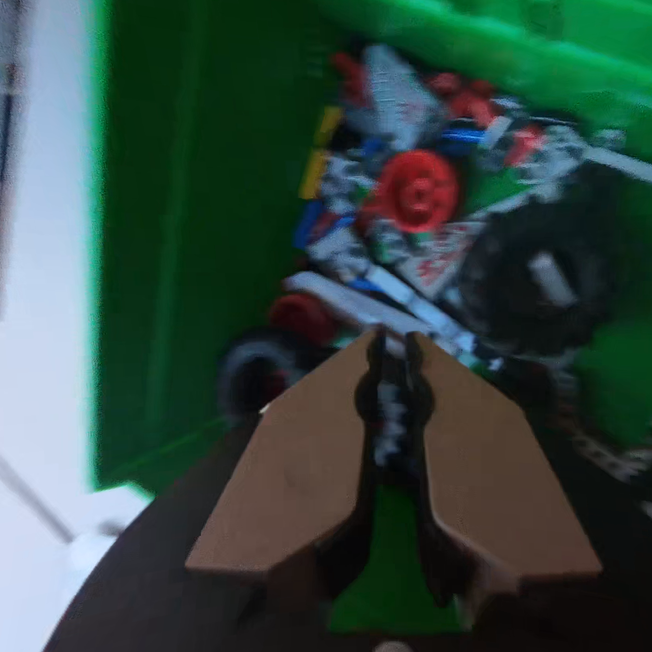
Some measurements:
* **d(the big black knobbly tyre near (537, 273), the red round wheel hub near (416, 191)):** 0.063 m
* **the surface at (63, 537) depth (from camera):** 0.445 m
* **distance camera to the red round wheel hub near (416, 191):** 0.181 m
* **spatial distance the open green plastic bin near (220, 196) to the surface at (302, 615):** 0.151 m
